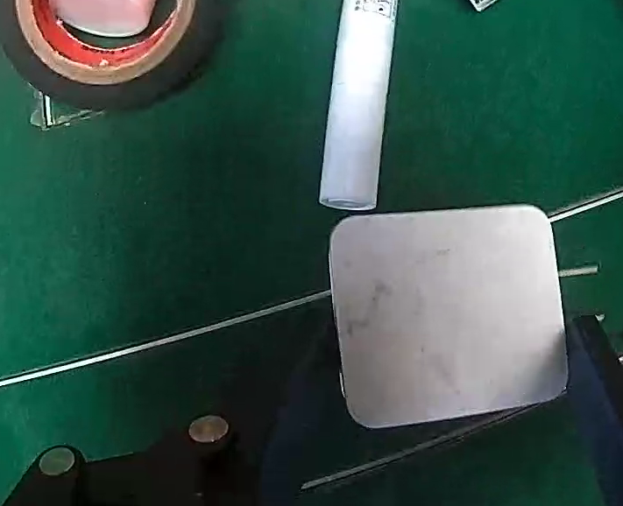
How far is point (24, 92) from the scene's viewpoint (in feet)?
0.437

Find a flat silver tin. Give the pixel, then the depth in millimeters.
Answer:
(449, 317), 104 millimeters

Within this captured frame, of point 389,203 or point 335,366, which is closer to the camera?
point 335,366

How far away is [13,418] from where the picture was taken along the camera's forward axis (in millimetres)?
125

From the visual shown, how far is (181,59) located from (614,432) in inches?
4.52

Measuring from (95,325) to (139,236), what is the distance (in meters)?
0.025

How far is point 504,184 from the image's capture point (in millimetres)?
130

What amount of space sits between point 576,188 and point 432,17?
6.2 centimetres

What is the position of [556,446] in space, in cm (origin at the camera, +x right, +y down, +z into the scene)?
(6.0, 5.3, 12.3)

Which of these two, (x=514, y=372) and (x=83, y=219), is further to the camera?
(x=83, y=219)

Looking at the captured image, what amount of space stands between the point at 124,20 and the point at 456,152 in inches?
3.62

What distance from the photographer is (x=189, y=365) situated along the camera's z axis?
0.127 m

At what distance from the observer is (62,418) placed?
0.411ft

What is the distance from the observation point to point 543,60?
0.134 meters

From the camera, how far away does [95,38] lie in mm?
130

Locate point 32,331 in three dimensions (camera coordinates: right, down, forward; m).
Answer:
(-0.075, 0.022, 0.128)

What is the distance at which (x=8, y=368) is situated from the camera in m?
0.127
